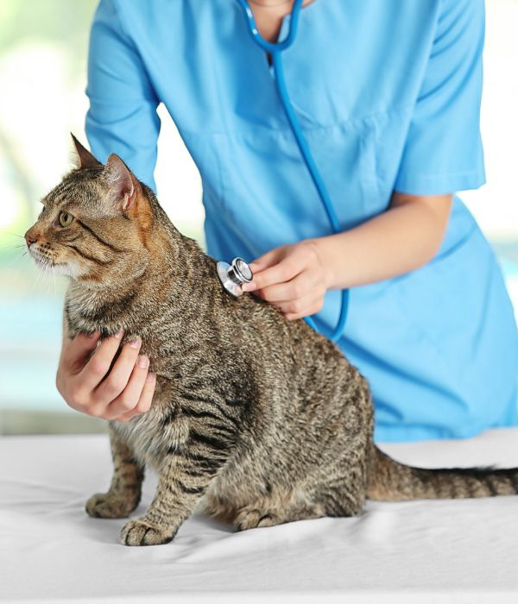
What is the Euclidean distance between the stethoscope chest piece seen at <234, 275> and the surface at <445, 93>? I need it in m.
0.40 meters.
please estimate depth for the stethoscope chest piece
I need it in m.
1.35 meters.
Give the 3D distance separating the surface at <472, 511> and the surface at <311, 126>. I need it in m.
0.53 meters.
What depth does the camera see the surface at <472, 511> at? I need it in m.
1.36 meters.
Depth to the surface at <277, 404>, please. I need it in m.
1.38 meters.
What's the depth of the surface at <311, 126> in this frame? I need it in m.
1.56 meters.
